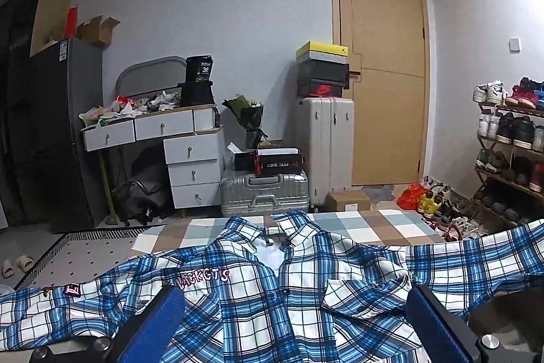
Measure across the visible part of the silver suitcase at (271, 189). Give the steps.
Actual size ≈ 43.3 cm
Edges: (220, 192), (308, 187)
Apparent size = sqrt((308 - 220)^2 + (192 - 187)^2) = 88 px
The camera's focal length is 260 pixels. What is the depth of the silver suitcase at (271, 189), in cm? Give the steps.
Depth = focal length * actual size / apparent size = 260 * 43.3 / 88 = 127.9 cm
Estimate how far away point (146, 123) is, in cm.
122.7
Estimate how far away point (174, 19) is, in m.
1.313
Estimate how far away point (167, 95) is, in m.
1.345
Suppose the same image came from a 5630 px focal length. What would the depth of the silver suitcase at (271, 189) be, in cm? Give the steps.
Depth = focal length * actual size / apparent size = 5630 * 43.3 / 88 = 2770.2 cm
